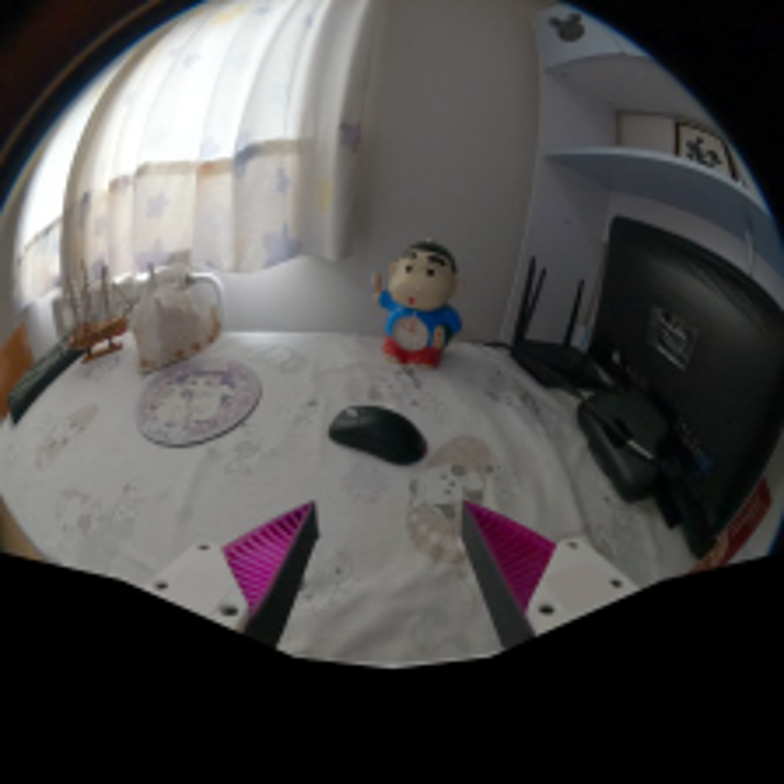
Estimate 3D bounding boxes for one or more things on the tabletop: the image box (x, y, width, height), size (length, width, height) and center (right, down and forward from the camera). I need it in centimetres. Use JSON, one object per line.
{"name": "black computer mouse", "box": [329, 406, 98, 60], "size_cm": [11.8, 4.7, 3.4], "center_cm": [-1.6, 5.4, 37.9]}

